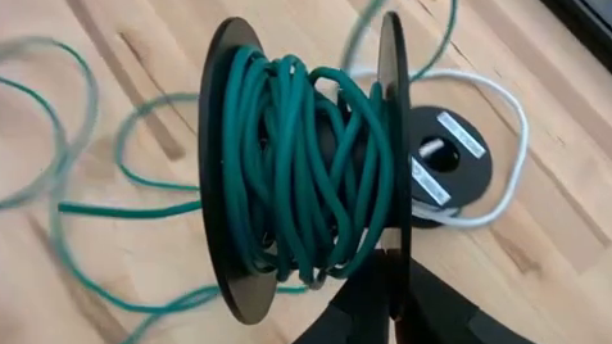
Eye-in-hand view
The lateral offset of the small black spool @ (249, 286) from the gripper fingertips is 3.6cm left.
